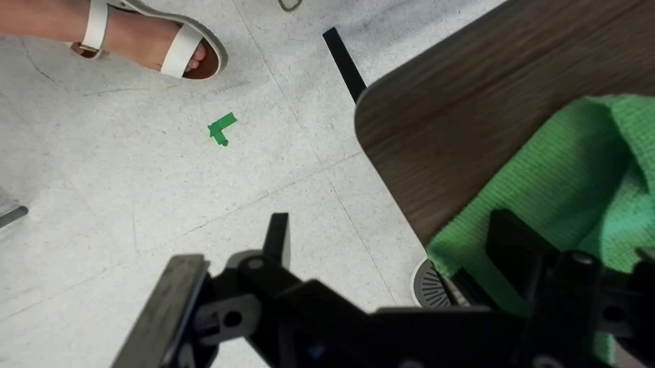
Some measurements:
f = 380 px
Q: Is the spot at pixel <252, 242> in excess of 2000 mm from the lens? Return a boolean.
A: False
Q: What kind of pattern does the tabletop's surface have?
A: It has a dark wood-grain pattern.
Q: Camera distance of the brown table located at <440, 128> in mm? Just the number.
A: 147
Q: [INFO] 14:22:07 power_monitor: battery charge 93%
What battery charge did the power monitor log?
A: 93%
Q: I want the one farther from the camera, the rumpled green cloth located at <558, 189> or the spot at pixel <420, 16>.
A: spot at pixel <420, 16>
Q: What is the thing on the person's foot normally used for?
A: Protecting the foot while walking
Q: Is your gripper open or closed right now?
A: It's open.
